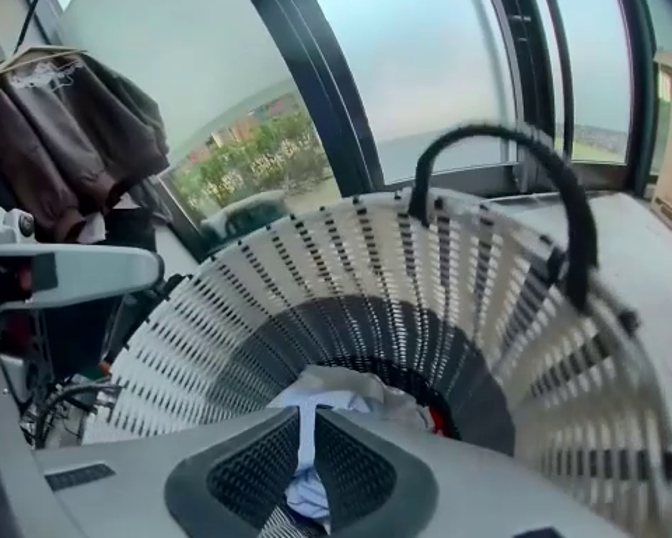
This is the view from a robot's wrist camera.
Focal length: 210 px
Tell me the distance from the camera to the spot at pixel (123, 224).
60.0 centimeters
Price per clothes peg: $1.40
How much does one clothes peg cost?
$1.40
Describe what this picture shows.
A robot gripper reaches into a woven basket with some clothes in it, near large windows and dark garments on a hanger.
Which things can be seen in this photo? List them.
Basket, clothes, hanger, windows, gripper, plants
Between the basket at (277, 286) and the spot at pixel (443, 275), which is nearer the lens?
the spot at pixel (443, 275)
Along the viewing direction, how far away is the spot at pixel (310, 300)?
31.5 centimeters
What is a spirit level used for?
It is used to check whether a surface is perfectly horizontal or vertical.
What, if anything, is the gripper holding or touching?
Possibly some pale fabric; it's hard to tell
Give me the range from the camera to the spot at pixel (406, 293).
22.9 centimeters
